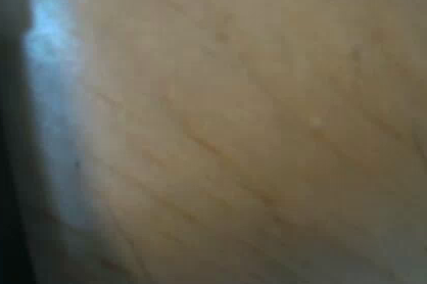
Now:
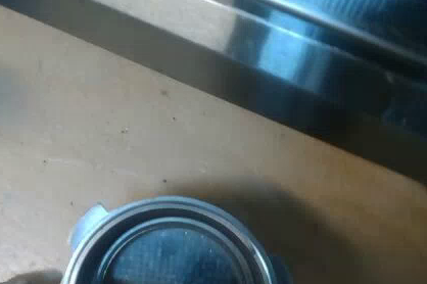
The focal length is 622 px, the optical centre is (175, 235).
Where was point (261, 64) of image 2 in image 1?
out of view
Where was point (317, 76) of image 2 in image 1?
out of view
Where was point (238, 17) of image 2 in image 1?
out of view
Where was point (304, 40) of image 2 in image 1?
out of view
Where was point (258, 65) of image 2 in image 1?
out of view
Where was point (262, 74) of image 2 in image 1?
out of view
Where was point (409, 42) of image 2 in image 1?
out of view
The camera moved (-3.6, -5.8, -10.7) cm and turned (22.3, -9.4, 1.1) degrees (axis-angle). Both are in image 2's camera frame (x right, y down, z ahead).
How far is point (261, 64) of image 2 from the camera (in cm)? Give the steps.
In image 1: out of view, so can't triangulate
Estimated depth ≈ 15.2 cm
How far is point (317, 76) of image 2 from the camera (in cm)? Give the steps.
In image 1: out of view, so can't triangulate
Estimated depth ≈ 14.8 cm
